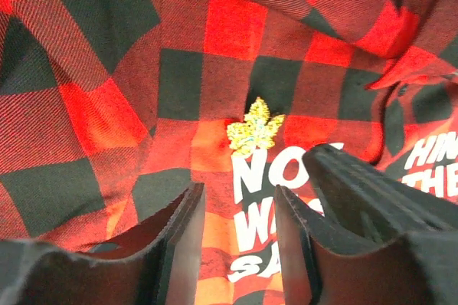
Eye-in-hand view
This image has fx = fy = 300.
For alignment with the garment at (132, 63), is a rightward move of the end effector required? no
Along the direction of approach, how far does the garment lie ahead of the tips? Still 1.6 inches.
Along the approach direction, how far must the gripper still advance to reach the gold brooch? Looks like 2.1 inches.
